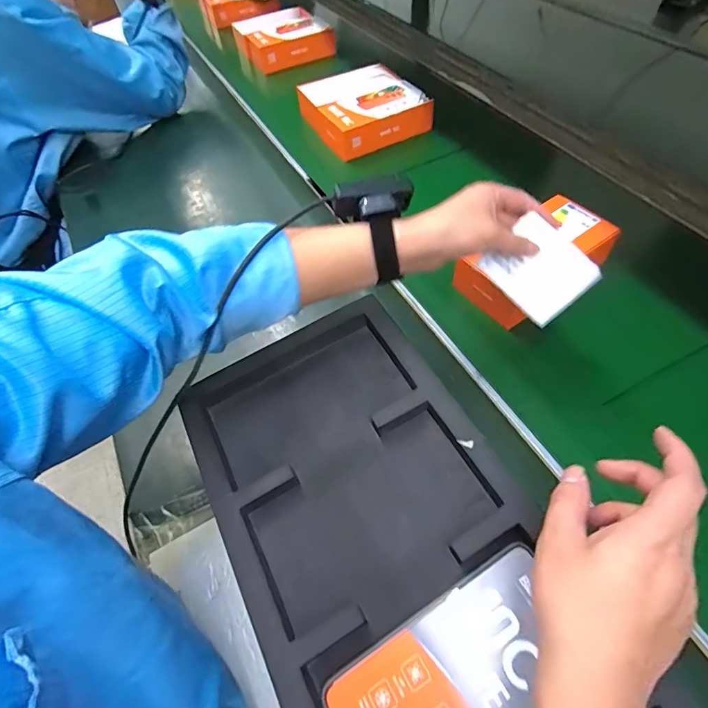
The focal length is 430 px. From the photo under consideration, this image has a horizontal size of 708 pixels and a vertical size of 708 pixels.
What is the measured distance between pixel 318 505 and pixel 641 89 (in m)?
1.422

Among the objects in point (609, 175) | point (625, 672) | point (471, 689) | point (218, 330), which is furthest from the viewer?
point (609, 175)

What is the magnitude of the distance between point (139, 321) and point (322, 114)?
0.644 metres

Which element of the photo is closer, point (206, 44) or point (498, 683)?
point (498, 683)

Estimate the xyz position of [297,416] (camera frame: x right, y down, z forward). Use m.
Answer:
(-0.055, 0.059, 0.414)

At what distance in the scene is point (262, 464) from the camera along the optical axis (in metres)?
0.391

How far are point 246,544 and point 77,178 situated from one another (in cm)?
82.1

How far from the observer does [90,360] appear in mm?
273

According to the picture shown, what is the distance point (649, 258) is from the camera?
1.183 metres

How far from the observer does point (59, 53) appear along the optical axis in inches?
27.47

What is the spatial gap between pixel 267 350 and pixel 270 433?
0.081 m

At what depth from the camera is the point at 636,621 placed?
212 millimetres

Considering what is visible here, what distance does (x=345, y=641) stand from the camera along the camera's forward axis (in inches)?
12.13

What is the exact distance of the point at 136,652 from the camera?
228 mm

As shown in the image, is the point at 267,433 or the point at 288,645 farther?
the point at 267,433

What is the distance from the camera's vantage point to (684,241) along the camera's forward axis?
1.113 meters

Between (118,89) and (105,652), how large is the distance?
889 millimetres

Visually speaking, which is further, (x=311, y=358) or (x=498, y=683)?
(x=311, y=358)

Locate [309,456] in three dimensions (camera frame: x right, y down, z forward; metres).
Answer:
(-0.040, 0.091, 0.388)

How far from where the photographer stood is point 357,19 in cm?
122.5

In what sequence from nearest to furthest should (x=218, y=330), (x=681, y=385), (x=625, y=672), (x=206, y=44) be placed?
(x=625, y=672) < (x=218, y=330) < (x=681, y=385) < (x=206, y=44)

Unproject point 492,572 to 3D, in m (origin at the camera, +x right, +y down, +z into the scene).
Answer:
(0.098, 0.155, 0.312)
